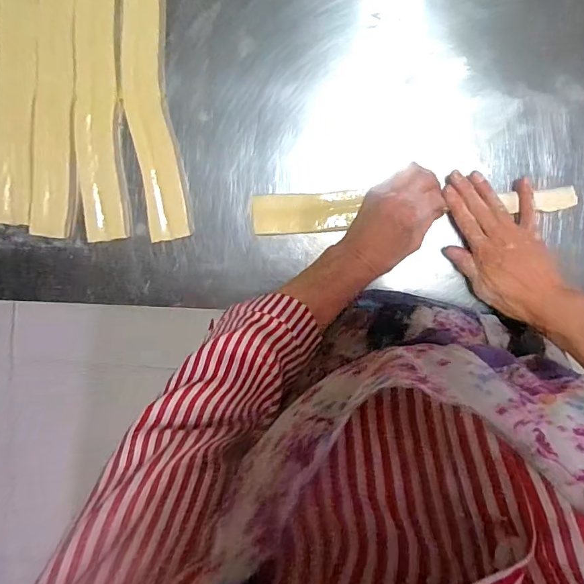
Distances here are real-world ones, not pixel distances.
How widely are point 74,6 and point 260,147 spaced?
26.4cm

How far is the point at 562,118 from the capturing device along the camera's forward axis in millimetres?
452

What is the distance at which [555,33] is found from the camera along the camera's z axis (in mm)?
435

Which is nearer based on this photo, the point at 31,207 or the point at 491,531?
the point at 491,531

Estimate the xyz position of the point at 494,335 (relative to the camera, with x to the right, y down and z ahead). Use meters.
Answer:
(0.185, 0.038, 0.396)

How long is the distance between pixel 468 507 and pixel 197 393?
0.19 m

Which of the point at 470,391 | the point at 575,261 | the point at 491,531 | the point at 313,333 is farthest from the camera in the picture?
the point at 575,261

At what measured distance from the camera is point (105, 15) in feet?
1.67

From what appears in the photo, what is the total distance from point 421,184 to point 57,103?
0.42 meters

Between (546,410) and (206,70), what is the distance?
1.556 ft

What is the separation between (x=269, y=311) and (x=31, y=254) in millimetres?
346

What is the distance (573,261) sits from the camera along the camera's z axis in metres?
0.47

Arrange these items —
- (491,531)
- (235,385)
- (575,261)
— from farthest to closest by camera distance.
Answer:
(575,261) → (235,385) → (491,531)

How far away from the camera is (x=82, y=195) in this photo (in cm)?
54.6

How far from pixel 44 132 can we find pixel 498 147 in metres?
0.52

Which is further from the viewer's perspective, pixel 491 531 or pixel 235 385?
pixel 235 385

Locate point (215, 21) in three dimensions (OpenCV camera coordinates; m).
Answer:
(-0.083, -0.307, 0.491)

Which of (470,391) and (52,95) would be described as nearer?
(470,391)

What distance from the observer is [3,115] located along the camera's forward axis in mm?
549

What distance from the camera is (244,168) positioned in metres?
0.51

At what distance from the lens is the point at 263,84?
1.610 feet

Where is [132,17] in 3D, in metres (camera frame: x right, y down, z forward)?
(-0.175, -0.311, 0.504)

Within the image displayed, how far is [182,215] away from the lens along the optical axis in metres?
0.53
